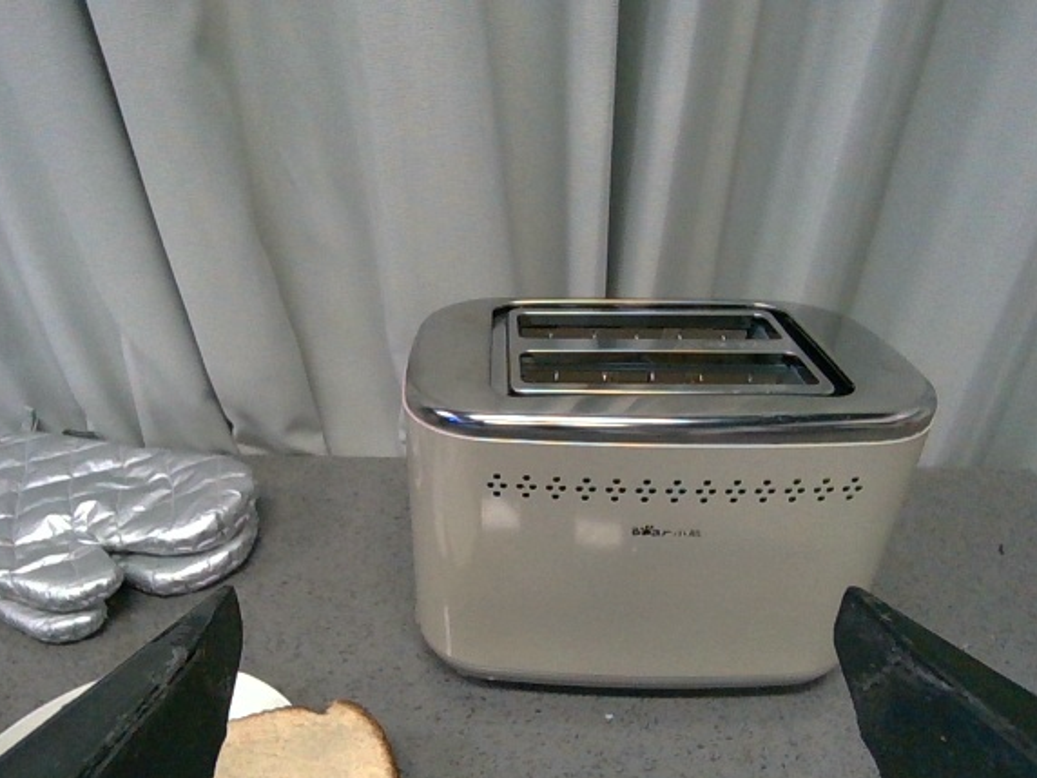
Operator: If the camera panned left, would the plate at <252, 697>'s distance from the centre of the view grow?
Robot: no
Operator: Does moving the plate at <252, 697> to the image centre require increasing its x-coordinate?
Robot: yes
